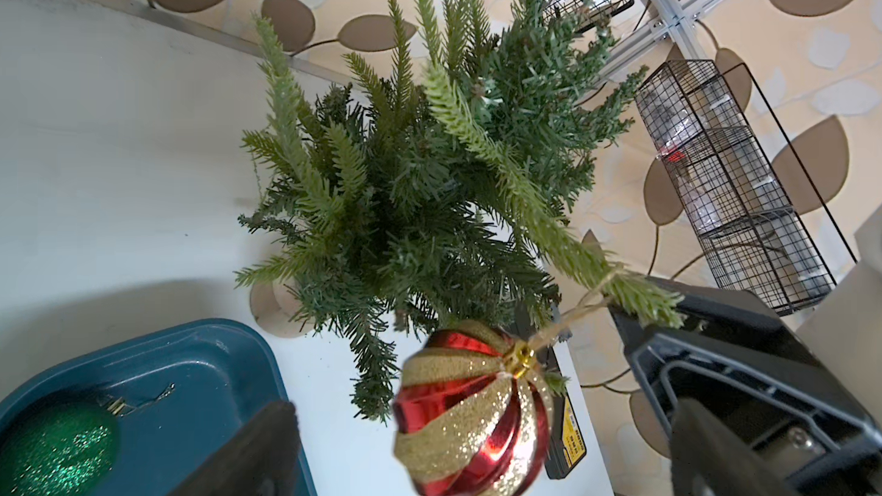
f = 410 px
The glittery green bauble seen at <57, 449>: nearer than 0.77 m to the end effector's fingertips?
yes
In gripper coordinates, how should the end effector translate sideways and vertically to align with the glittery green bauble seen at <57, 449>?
left by 0.262 m / down by 0.156 m
